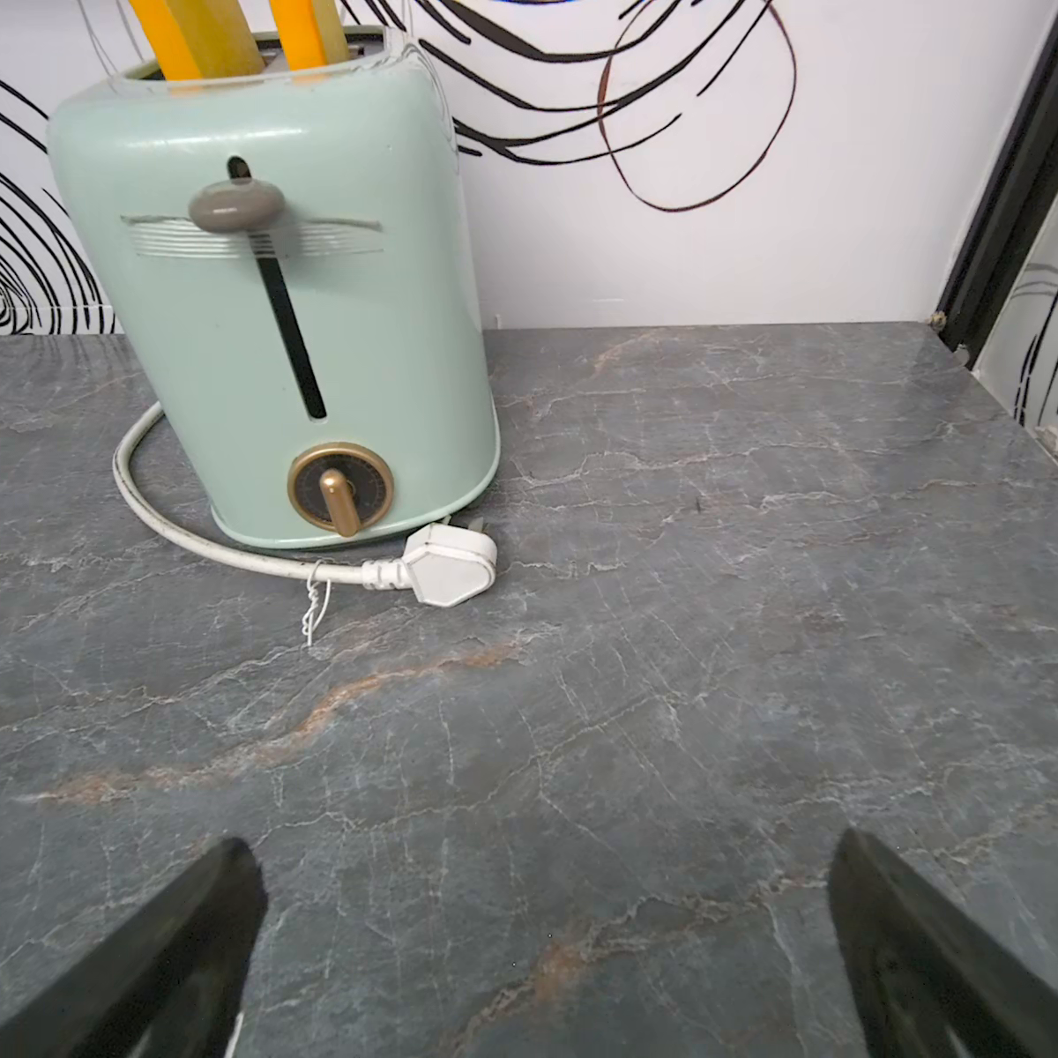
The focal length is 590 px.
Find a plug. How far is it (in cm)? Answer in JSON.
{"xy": [450, 556], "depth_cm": 23.2}
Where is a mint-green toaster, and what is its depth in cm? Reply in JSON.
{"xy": [262, 200], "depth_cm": 15.7}
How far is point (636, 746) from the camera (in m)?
0.205
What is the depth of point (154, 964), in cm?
7.0
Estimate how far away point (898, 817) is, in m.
0.186
